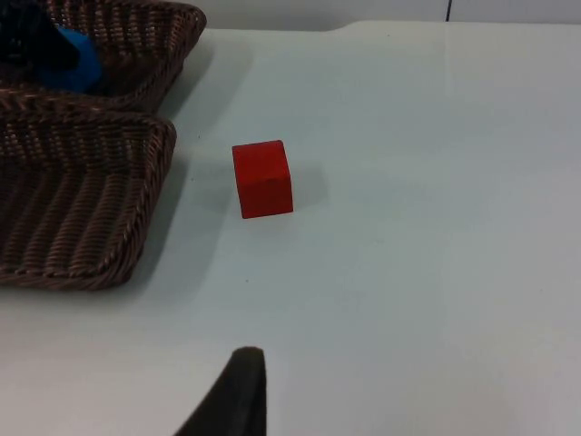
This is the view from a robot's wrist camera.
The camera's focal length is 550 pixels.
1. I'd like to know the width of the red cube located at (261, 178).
Approx. 0.046 m
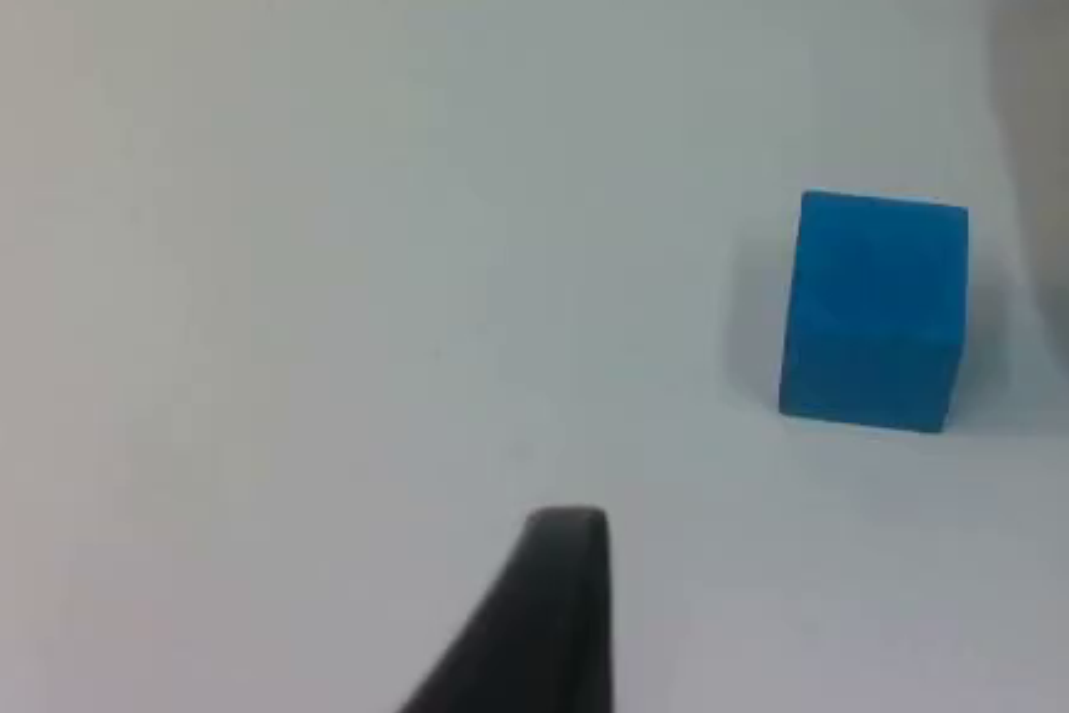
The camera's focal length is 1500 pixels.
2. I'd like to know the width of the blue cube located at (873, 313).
Approx. 0.049 m
